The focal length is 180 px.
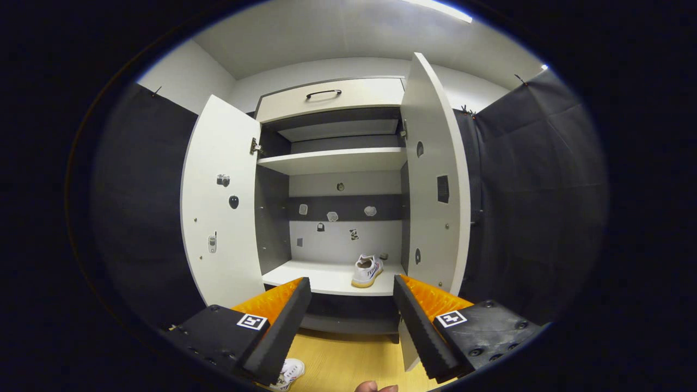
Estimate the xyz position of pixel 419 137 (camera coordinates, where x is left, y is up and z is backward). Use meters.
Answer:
(-0.141, 0.144, -0.312)

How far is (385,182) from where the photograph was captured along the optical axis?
0.731 metres

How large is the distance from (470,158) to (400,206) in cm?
70.0

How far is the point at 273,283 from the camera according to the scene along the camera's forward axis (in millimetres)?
471

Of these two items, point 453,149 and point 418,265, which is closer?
point 453,149

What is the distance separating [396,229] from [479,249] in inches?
27.18

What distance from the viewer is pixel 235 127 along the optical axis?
36.4 cm

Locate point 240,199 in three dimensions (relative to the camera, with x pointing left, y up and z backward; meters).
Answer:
(0.304, 0.002, -0.419)

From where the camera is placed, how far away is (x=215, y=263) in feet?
0.975

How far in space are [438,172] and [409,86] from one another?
0.256 m

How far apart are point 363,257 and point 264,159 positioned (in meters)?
0.498

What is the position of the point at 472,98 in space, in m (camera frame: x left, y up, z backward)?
(-1.050, 0.988, -0.959)

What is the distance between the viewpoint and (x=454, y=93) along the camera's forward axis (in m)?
0.985

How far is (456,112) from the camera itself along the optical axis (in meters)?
0.959

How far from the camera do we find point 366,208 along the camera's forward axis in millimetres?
734

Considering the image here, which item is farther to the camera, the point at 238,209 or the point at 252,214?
the point at 252,214

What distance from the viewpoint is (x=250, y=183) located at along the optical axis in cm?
46.3

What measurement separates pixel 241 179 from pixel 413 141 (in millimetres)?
463

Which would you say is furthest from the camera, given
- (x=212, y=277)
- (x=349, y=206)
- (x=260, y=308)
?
(x=349, y=206)

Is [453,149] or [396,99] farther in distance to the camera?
[396,99]

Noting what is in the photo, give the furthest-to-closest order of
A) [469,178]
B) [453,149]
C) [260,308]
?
[469,178]
[453,149]
[260,308]

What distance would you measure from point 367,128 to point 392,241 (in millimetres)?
537

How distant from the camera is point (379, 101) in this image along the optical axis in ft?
1.447
